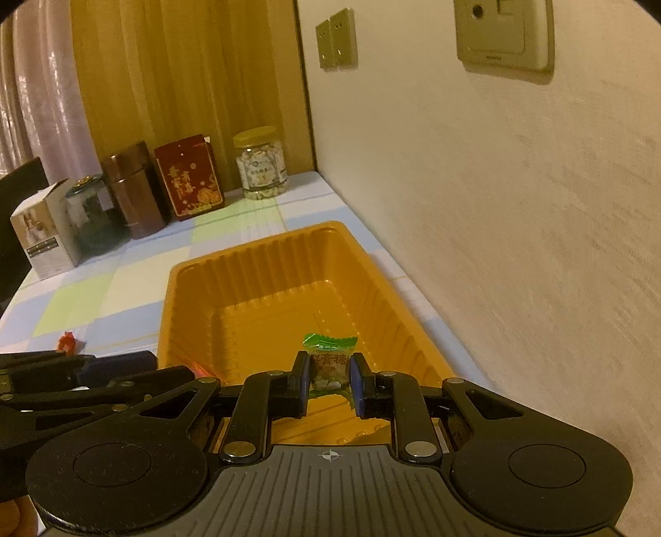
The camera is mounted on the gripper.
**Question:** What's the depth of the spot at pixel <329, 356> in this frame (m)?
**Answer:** About 0.129 metres

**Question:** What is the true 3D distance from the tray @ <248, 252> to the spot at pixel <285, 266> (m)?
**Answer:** About 0.047 metres

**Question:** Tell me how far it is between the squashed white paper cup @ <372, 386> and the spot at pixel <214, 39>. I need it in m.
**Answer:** Can't see any squashed white paper cup

